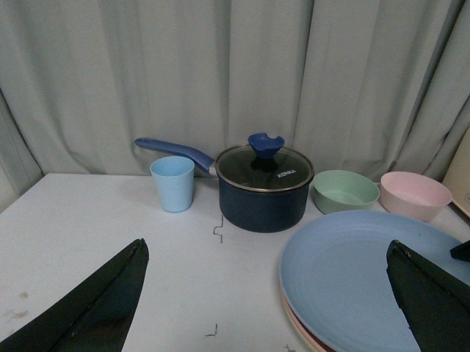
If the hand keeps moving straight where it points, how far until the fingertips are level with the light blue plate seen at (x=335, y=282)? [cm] It's 20 centimeters.
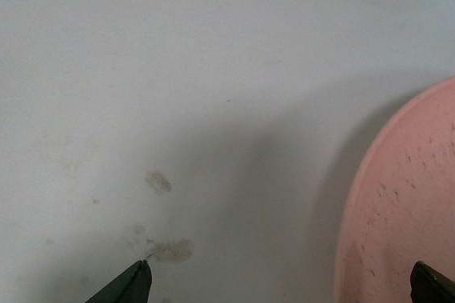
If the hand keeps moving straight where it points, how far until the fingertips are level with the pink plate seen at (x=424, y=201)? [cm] It's 4 centimeters.
